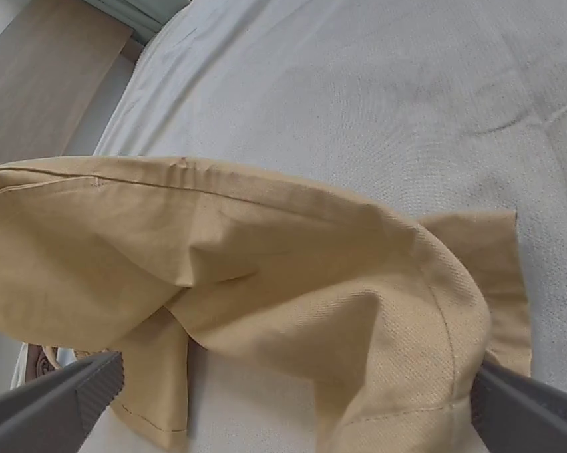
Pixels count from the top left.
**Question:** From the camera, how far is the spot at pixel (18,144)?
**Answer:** 33.0 inches.

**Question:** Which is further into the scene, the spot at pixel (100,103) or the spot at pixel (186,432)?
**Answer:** The more distant is the spot at pixel (100,103).

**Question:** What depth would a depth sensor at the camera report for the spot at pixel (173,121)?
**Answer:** The spot at pixel (173,121) sits about 22.4 inches away.

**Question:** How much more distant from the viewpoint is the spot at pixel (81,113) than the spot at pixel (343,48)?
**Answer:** I'd say 26.9 inches.

